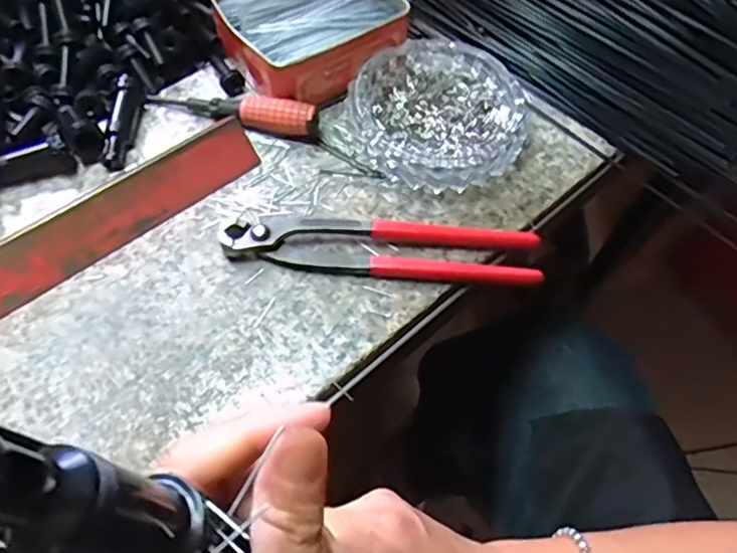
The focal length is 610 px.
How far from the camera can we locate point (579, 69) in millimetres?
494

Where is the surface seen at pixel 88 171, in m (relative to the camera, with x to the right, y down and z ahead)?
(-0.190, -0.072, 0.418)

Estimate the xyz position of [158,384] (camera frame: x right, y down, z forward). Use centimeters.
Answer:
(-11.8, 6.1, 34.6)

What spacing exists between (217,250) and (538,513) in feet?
1.01

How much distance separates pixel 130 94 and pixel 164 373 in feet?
0.69

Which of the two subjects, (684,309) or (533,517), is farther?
(684,309)

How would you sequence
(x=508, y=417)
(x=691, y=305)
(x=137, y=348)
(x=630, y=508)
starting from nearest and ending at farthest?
1. (x=137, y=348)
2. (x=630, y=508)
3. (x=508, y=417)
4. (x=691, y=305)

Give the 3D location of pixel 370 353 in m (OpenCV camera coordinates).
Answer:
(0.001, 0.045, 0.361)

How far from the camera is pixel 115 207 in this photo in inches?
15.15

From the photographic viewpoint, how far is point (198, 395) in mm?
343

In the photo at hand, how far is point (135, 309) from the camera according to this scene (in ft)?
1.21

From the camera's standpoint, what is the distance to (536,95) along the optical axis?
1.560 feet

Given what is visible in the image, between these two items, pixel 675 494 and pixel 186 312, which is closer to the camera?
pixel 186 312

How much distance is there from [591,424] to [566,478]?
4.6 cm

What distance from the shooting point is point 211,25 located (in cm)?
47.4

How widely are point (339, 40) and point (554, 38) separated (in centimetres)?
19.1

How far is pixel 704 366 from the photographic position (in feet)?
4.32

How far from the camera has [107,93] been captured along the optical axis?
1.489 ft

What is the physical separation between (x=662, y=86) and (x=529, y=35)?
113 millimetres

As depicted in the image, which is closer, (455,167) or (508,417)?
(455,167)

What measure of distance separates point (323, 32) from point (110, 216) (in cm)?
20.2

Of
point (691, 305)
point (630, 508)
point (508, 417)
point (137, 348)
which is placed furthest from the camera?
point (691, 305)

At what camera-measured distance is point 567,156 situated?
44.9 cm
